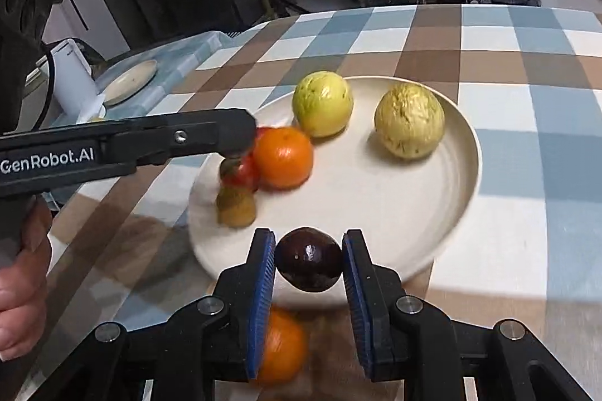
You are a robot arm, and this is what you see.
Operator: how wide would u say the orange @ <283, 151> is
[millimeters] Reply in plain English.
Robot: The orange @ <283, 151> is approximately 40 mm in width.
Operator: Quick one: is the small tan round fruit @ <236, 206> under 58 mm wide? Return a boolean.
Robot: true
Operator: How distant is the cream plate @ <407, 209> from the tomato @ <236, 171>? [millimeters] Reply in plain English.
Robot: Straight-line distance, the tomato @ <236, 171> to the cream plate @ <407, 209>: 113 mm.
